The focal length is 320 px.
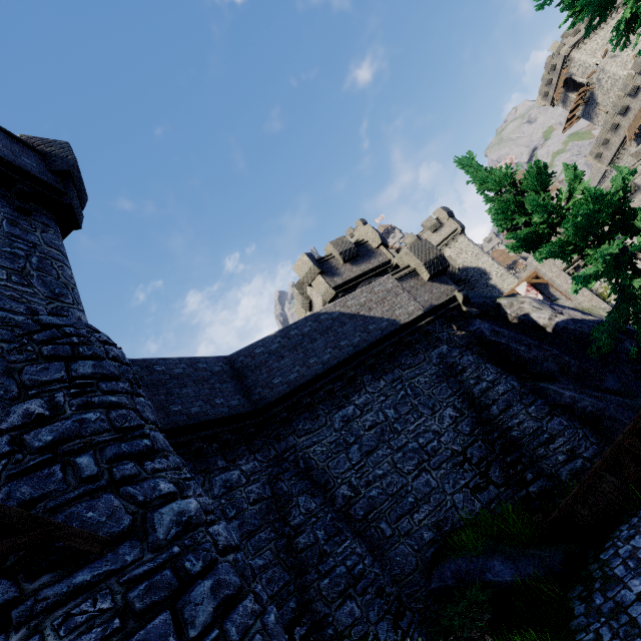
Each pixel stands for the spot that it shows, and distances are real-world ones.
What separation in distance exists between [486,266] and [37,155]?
125ft

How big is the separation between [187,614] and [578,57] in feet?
254

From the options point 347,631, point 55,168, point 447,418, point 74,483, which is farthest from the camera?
point 447,418

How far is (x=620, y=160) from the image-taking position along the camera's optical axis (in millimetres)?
50688

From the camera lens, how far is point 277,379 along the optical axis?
1217 centimetres

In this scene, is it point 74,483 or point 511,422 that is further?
point 511,422

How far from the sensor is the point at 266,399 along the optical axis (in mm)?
11734

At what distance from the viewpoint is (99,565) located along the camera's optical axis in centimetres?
355

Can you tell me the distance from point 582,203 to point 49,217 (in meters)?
15.2

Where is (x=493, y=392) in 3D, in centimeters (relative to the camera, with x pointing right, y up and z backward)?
(643, -266, -1192)

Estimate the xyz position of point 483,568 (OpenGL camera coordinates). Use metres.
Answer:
(4.35, -6.62, -8.56)

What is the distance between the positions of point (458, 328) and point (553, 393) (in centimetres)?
424

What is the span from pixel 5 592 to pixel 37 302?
4983 mm

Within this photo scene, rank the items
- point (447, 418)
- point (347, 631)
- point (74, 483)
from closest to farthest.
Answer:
point (74, 483)
point (347, 631)
point (447, 418)

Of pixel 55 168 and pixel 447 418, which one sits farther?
pixel 447 418

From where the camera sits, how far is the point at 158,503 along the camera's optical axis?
4488 mm

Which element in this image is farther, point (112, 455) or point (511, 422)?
point (511, 422)

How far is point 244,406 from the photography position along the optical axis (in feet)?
36.9

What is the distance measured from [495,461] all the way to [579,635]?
5.90 meters

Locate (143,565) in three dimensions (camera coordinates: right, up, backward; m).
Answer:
(-2.07, -2.87, -3.76)

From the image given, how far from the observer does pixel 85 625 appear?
312cm

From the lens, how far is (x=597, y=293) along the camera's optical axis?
26.4m

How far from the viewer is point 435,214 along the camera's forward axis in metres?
39.8
